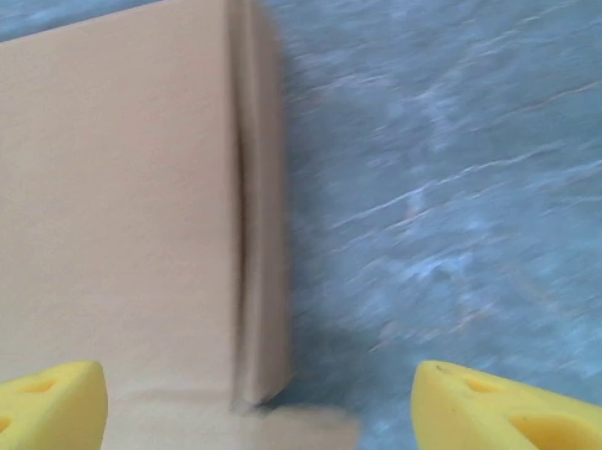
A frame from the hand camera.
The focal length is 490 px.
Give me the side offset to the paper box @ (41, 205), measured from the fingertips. 9.7 cm left
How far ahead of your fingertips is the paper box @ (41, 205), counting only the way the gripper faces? 12.5 cm
